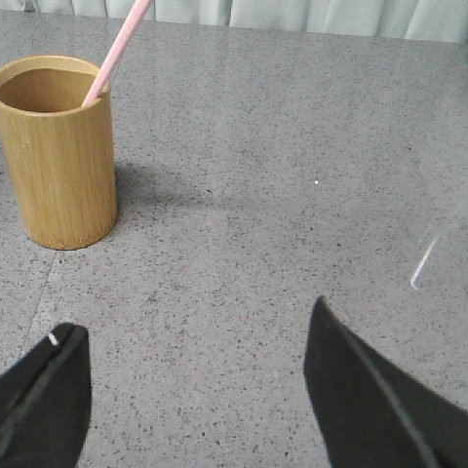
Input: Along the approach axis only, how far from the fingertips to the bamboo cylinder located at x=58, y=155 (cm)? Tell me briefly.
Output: Roughly 22.3 cm ahead of the tips.
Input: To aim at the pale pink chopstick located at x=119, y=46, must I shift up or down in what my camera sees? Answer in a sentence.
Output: Go up.
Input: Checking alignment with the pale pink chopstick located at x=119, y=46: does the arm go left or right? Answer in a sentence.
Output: It's left for the pale pink chopstick located at x=119, y=46.
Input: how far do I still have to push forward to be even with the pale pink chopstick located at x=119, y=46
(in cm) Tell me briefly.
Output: Approximately 21.2 cm.
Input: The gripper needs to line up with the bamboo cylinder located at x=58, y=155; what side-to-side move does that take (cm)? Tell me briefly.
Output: Close to 9.2 cm left.
